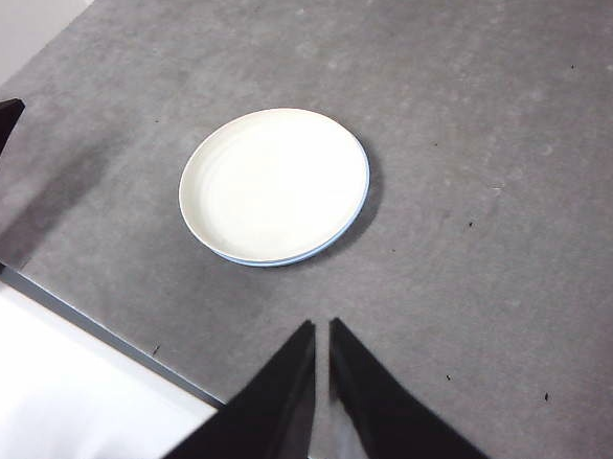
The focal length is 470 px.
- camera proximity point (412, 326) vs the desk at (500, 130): Point (412, 326)
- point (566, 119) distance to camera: 49.1 cm
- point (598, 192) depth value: 44.1 cm
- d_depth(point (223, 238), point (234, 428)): 42.8 cm
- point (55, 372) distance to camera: 48.2 cm
